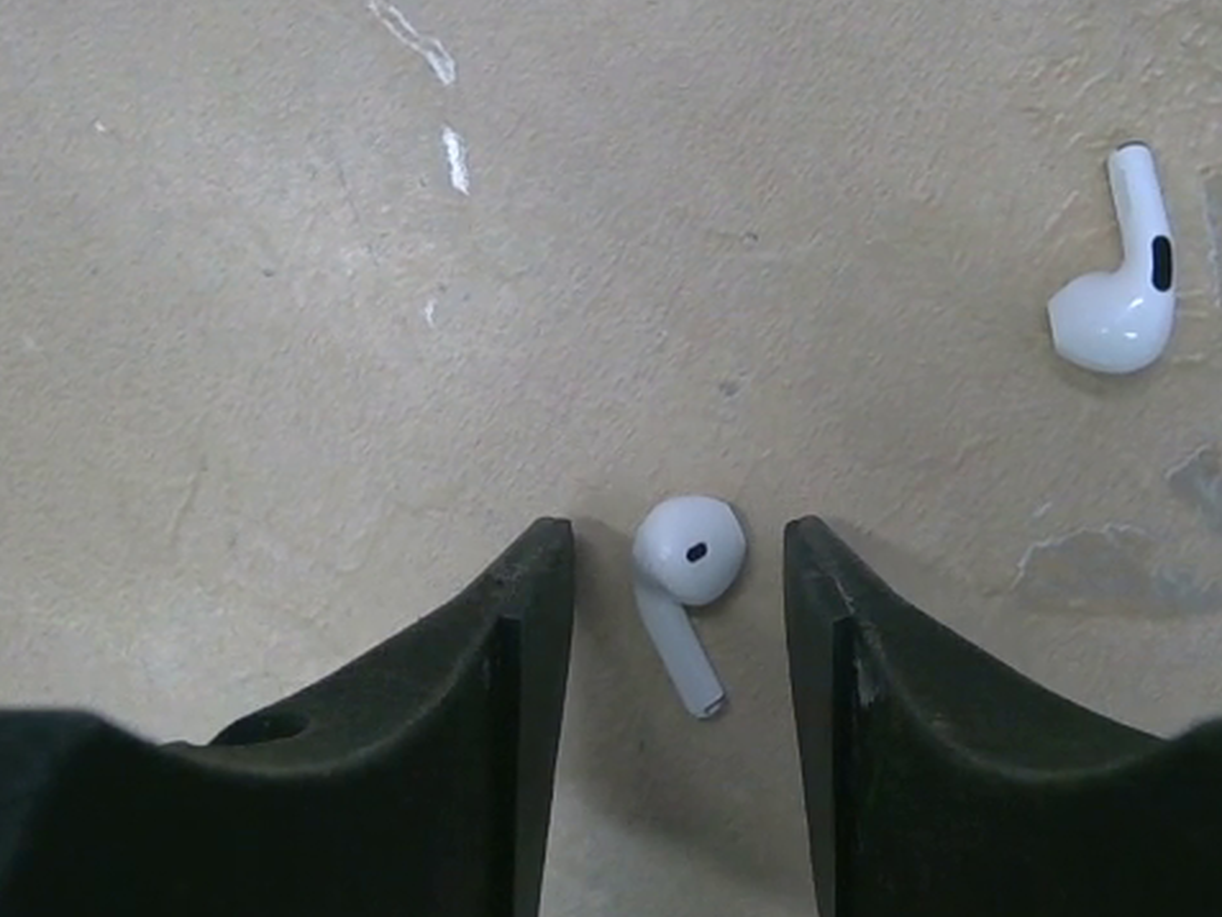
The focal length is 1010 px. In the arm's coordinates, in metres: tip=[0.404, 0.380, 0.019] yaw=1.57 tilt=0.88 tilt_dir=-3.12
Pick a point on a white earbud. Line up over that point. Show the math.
White earbud: pixel (1110, 318)
Where the gripper would land: (678, 539)
Error right in the image ≈ 0.061 m
Error up in the image ≈ 0.031 m
Image right, in the arm's axes = (cos(yaw), sin(yaw)) = (cos(1.57), sin(1.57)) = (0.001, 1.000)
Image up, in the arm's axes = (-sin(yaw), cos(yaw)) = (-1.000, 0.001)
Move = error right * image right + error up * image up = 0.061 * (0.001, 1.000) + 0.031 * (-1.000, 0.001) = (-0.031, 0.061) m
Goal = tip + move = (0.404, 0.380) + (-0.031, 0.061) = (0.373, 0.441) m
Length of the move = sqrt((-0.031)^2 + 0.061^2) = 0.068 m
Lined up before the move (within 0.02 m)? 0.068 >= 0.02, so no
